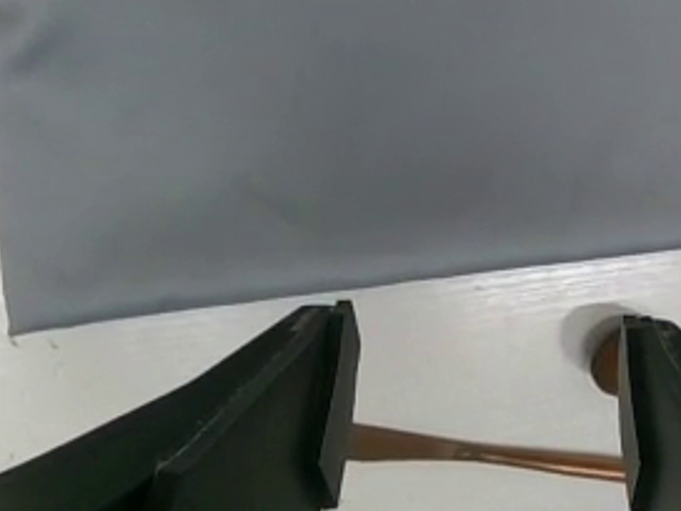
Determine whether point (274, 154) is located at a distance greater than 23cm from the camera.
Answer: Yes.
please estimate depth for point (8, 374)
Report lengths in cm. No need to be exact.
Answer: About 34cm.
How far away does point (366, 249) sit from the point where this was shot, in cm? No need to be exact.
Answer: About 33cm.
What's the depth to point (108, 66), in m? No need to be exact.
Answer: About 0.30m.
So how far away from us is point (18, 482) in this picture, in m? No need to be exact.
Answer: About 0.09m.
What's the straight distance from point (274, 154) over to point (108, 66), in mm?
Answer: About 55mm.
